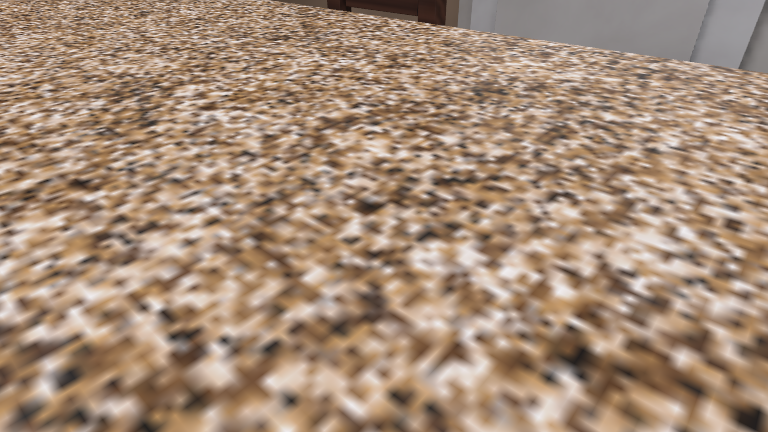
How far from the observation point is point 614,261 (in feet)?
0.480

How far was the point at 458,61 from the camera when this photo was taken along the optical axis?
1.163 feet

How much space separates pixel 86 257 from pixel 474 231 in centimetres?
12.9

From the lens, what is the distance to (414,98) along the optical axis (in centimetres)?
28.2

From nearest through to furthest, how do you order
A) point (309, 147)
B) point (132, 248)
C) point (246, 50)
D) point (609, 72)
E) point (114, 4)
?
1. point (132, 248)
2. point (309, 147)
3. point (609, 72)
4. point (246, 50)
5. point (114, 4)

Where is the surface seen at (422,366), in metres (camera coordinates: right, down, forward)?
(0.009, 0.037, 0.113)

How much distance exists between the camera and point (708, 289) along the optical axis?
0.135 m

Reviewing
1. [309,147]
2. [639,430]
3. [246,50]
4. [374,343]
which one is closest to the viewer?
[639,430]

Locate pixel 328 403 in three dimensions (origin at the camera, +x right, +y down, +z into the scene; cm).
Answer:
(-1.2, 4.2, 10.4)

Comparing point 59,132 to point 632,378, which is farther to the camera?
point 59,132

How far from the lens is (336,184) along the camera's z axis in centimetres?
19.1

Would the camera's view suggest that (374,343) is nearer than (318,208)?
Yes

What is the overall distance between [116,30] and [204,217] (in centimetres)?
40.6

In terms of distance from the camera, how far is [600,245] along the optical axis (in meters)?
0.154

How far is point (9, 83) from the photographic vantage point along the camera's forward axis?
1.033ft

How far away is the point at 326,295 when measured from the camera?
13.4 centimetres

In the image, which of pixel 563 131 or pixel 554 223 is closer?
pixel 554 223

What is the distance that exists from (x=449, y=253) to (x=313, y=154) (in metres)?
0.094

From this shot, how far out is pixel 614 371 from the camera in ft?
0.364

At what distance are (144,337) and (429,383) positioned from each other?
7.5cm

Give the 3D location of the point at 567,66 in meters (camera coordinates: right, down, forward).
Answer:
(0.135, -0.110, 0.340)

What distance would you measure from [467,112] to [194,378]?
0.201 metres
